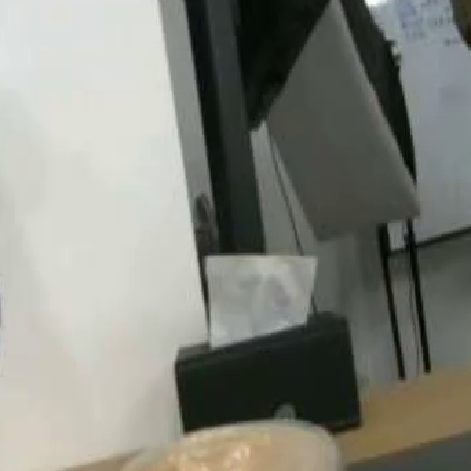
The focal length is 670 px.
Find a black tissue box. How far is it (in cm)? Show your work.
Position in the image: (298, 372)
Edges: (178, 392), (355, 368)
Span in the image = sqrt((355 - 178)^2 + (392 - 368)^2) = 179 px
Real span ≈ 19.3 cm
Depth = focal length * real span / span in the image = 670 * 19.3 / 179 = 72.2 cm
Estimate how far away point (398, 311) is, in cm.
305.0
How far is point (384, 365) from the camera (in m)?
3.185
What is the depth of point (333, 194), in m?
2.147
